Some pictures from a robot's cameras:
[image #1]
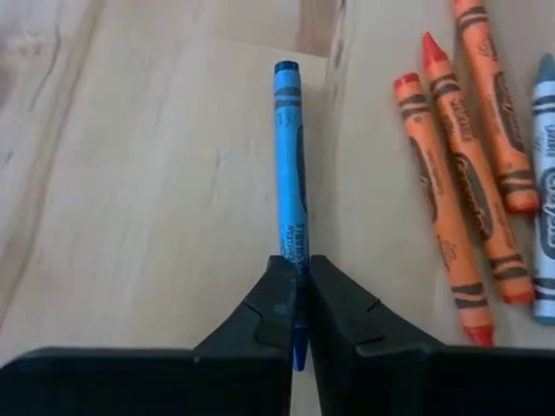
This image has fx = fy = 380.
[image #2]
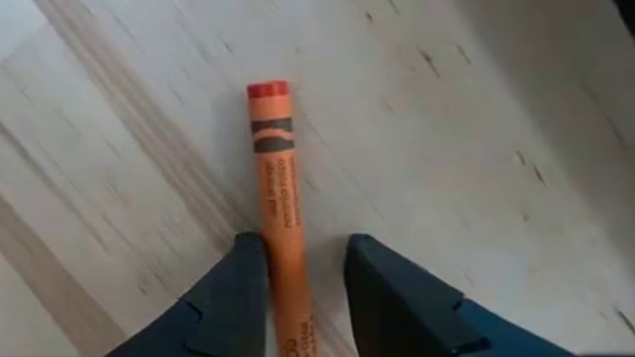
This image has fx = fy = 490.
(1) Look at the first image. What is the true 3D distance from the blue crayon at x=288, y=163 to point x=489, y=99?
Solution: They're about 7.2 cm apart.
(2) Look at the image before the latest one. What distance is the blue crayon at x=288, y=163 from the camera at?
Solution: Somewhere near 10.9 cm.
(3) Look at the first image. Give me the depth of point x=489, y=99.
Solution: Estimated at 12.5 cm.
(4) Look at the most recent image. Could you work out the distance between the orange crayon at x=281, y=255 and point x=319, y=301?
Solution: Approximately 1.6 cm.
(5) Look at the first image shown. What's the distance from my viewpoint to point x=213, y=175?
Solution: 11.8 cm, roughly.
